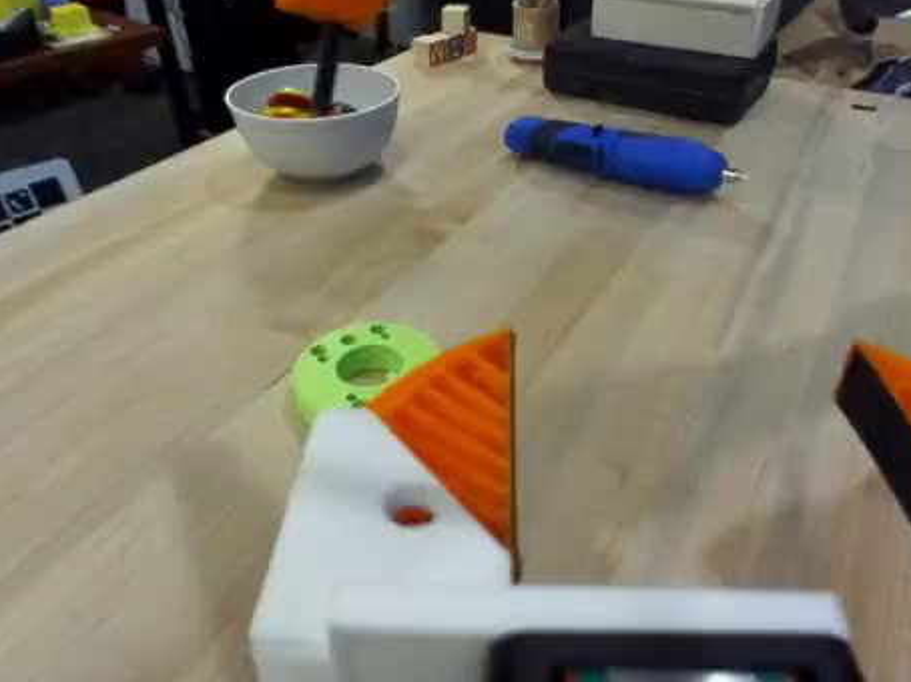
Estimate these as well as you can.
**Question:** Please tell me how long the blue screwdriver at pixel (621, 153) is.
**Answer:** 20.9cm.

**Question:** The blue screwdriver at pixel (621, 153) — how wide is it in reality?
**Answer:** 4.5cm.

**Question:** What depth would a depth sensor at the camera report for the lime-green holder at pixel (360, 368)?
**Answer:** 43.7cm.

